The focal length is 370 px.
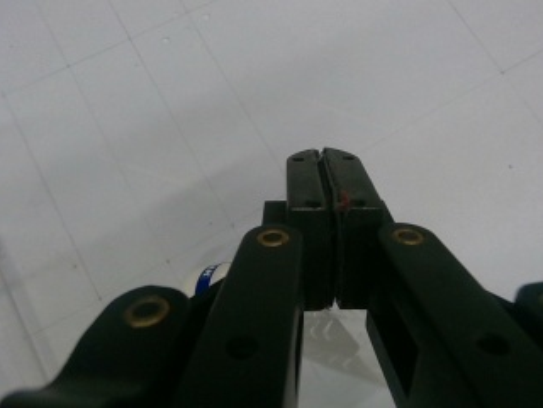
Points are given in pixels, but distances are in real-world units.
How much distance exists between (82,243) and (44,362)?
4.7 centimetres

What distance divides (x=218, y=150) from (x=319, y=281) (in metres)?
0.095

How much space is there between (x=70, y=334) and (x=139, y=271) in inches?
1.37

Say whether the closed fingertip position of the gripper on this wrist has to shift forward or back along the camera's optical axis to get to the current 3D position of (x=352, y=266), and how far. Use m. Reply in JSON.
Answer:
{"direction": "back", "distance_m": 0.019}

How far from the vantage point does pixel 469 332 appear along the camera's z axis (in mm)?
53

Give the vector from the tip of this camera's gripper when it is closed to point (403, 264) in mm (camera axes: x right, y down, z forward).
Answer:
(12, 16, -38)

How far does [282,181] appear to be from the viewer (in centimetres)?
16.2

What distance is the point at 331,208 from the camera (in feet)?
0.294

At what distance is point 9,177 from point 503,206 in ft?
0.709

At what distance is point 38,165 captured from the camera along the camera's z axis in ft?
0.544

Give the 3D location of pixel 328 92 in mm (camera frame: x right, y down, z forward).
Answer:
(27, -52, 172)

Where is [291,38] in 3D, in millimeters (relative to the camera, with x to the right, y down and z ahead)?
(10, -80, 179)

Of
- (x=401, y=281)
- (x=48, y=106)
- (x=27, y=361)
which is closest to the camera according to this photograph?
(x=401, y=281)

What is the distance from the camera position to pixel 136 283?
15.4 cm

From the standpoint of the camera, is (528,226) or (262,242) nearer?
(262,242)

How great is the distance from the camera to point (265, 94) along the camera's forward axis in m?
0.172

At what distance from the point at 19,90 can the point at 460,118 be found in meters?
0.203

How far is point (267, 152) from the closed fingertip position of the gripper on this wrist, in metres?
0.063

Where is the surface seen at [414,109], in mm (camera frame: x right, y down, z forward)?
(68, -45, 169)

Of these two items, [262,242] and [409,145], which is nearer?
[262,242]

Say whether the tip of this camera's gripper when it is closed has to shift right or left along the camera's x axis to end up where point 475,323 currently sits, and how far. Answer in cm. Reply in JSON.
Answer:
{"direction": "right", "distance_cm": 1.8}

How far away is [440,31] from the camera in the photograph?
0.179 meters

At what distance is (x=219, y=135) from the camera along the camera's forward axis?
0.549 feet

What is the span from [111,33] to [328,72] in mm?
104

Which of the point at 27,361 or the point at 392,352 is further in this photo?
the point at 27,361

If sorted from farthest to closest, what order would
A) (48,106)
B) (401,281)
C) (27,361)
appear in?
1. (48,106)
2. (27,361)
3. (401,281)

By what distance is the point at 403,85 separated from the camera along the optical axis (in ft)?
0.565
